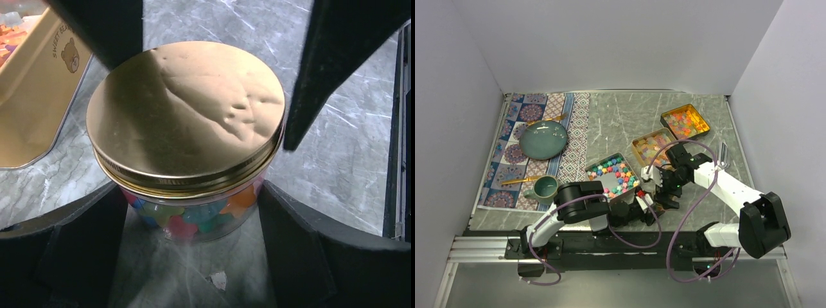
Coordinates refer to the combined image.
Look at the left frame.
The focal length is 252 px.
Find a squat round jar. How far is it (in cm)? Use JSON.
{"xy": [186, 215], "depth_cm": 10.2}
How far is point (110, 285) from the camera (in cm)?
11.8
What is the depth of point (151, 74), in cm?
11.0
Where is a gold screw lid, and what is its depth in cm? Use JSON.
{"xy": [187, 108], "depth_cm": 9.7}
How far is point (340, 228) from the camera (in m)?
0.080
